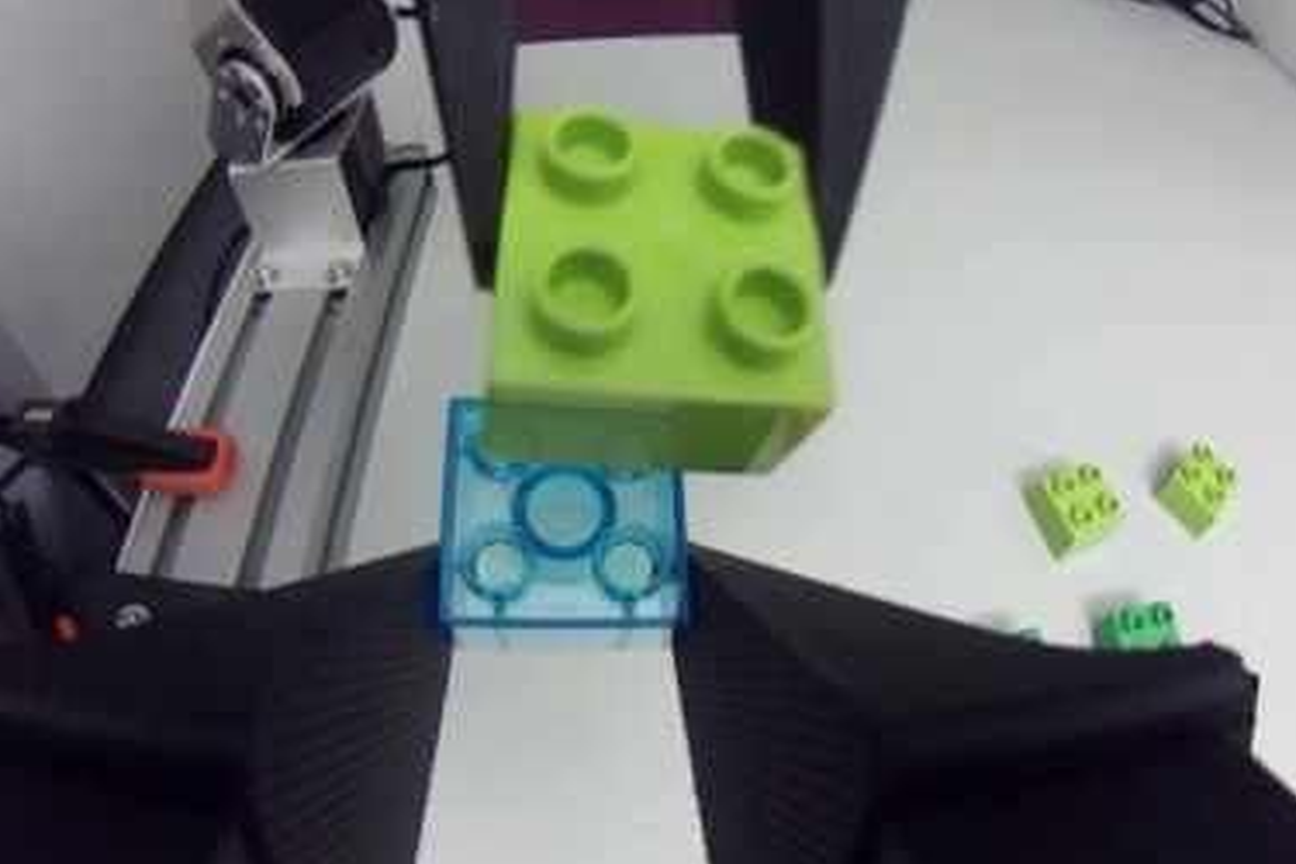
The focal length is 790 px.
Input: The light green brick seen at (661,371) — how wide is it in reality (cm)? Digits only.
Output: 3.0
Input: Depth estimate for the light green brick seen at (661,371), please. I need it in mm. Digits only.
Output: 68
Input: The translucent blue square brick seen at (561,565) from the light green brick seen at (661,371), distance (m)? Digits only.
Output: 0.044
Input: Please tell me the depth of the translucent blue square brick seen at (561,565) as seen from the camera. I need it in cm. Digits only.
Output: 10.1
